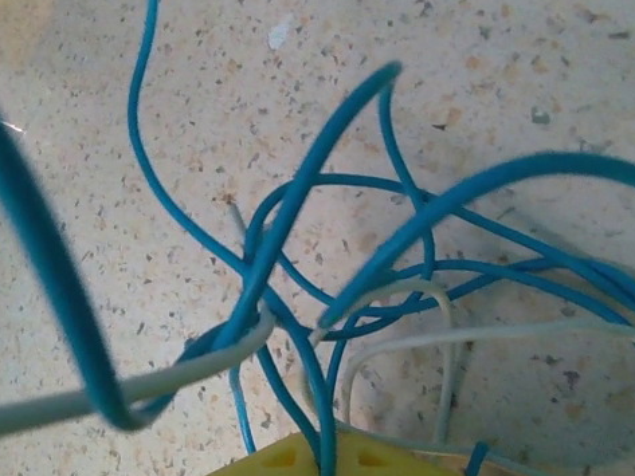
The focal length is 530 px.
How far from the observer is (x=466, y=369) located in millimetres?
93

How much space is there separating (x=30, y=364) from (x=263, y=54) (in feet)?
0.474

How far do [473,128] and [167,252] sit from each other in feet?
0.316

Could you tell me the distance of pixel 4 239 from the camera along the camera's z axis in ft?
0.787

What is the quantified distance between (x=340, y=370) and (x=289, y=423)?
0.70 inches

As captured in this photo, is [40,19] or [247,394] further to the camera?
[40,19]

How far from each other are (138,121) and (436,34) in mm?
113

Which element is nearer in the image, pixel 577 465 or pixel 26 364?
pixel 577 465

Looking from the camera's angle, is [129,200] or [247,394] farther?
[129,200]

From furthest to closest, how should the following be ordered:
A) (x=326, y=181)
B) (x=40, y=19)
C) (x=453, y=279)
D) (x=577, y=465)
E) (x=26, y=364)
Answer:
1. (x=40, y=19)
2. (x=26, y=364)
3. (x=326, y=181)
4. (x=453, y=279)
5. (x=577, y=465)

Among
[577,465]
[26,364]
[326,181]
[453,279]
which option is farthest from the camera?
[26,364]

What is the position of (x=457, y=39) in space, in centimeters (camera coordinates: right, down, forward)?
(2.9, -4.1, 11.2)

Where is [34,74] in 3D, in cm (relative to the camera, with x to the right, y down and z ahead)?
(-13.9, -8.0, 26.3)

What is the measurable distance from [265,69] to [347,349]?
0.084m

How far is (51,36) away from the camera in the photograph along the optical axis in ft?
0.848

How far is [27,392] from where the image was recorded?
194mm

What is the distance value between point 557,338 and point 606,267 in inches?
0.54

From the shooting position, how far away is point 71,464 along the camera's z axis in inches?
6.47

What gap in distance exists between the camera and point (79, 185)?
20.4cm

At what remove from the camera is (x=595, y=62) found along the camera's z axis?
92 millimetres

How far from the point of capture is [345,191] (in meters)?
0.121

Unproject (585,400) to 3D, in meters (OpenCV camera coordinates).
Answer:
(0.042, 0.025, 0.080)

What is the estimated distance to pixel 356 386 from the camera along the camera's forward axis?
0.106 m
